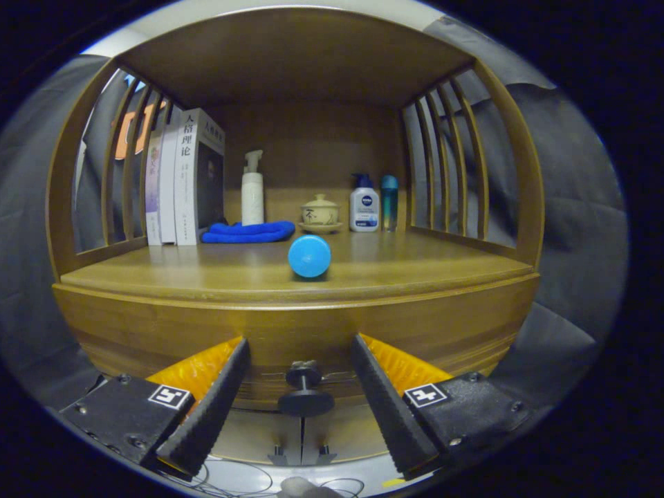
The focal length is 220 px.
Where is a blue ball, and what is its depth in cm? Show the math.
Position in the image: (309, 250)
Edge pixels: (288, 256), (330, 256)
Span in pixels = 330 - 288 = 42 px
Physical span ≈ 3.1 cm
Distance = focal length * physical span / span in pixels = 220 * 3.1 / 42 = 16.2 cm
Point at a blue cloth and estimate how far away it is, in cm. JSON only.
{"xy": [269, 232], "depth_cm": 33.7}
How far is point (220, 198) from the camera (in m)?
0.443
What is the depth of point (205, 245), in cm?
31.6
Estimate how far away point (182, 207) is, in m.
0.312
